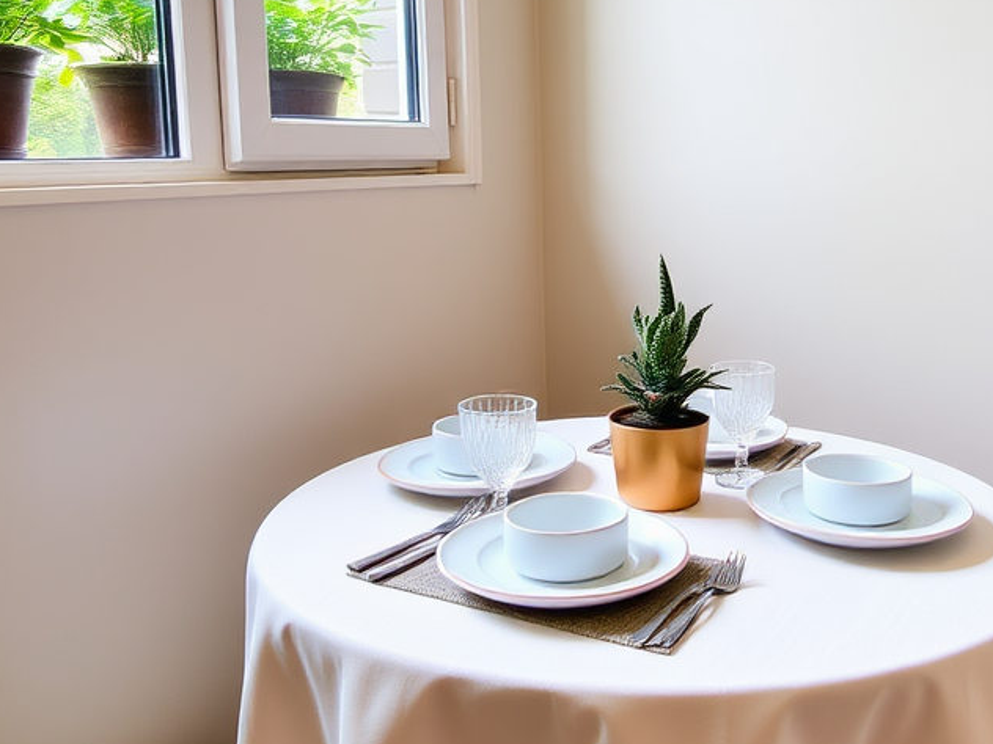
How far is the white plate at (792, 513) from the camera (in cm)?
107.9
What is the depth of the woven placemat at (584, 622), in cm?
90.1
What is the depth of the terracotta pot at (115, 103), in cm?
138.1
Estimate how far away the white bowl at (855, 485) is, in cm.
105.3
